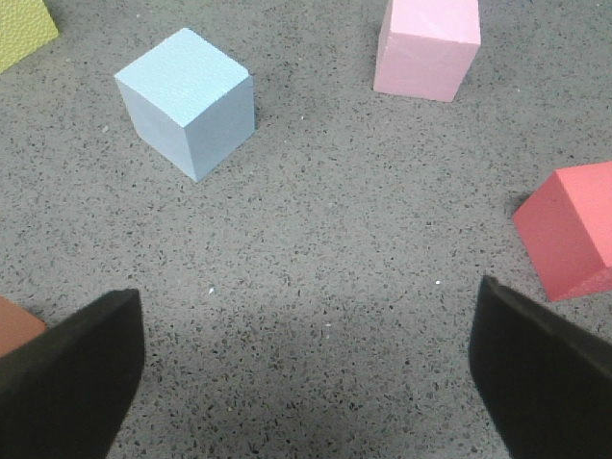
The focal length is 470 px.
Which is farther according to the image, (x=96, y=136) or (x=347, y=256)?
(x=96, y=136)

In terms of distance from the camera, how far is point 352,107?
0.36m

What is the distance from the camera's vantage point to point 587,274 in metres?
0.26

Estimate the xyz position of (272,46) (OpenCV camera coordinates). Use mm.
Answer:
(-27, -151, 386)

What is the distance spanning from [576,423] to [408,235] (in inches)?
9.71

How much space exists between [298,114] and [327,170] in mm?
55

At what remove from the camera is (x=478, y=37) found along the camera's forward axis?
12.50 inches

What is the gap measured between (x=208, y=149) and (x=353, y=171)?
0.10 meters

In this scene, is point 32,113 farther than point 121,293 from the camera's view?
Yes

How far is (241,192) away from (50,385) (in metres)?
0.26

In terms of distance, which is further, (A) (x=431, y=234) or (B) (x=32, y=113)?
(B) (x=32, y=113)

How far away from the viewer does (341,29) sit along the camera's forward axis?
0.40 m

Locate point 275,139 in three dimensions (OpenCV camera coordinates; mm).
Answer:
(-22, -67, 345)

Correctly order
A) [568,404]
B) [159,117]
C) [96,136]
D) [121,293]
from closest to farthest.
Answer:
[568,404]
[121,293]
[159,117]
[96,136]

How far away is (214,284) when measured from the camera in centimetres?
29.4

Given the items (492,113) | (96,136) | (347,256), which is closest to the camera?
(347,256)

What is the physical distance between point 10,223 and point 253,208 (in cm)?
15.4

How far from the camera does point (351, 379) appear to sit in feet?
0.90

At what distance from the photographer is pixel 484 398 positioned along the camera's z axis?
3.83 inches

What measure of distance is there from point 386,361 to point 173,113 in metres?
0.19

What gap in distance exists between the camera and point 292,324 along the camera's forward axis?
0.936 ft

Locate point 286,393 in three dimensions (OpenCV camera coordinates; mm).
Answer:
(-11, 91, 269)

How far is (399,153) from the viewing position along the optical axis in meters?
0.34
